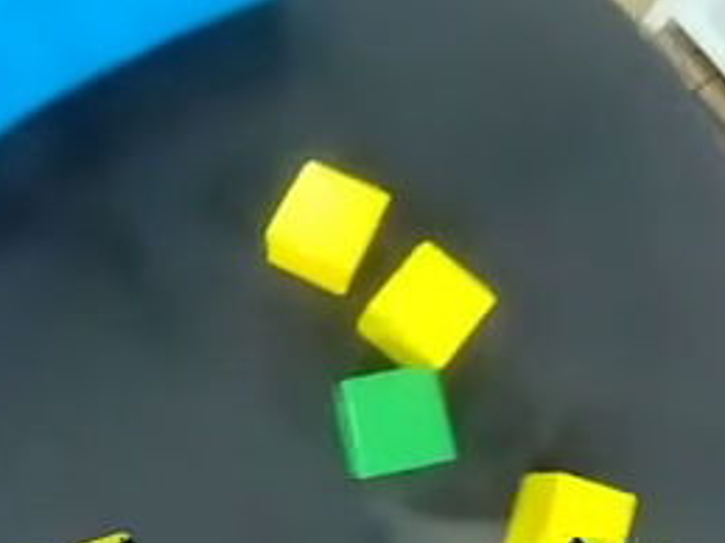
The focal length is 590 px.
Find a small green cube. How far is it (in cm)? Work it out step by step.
Position in the image: (396, 429)
Edges: (340, 433), (446, 410)
Size in pixels = √((446 - 340)² + (433 - 410)²) = 108 px
Real size ≈ 3.2 cm
Distance = focal length × real size / size in pixels = 590 × 3.2 / 108 = 17.5 cm
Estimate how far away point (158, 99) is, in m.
0.218
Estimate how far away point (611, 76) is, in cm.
25.1
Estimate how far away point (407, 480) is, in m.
0.196
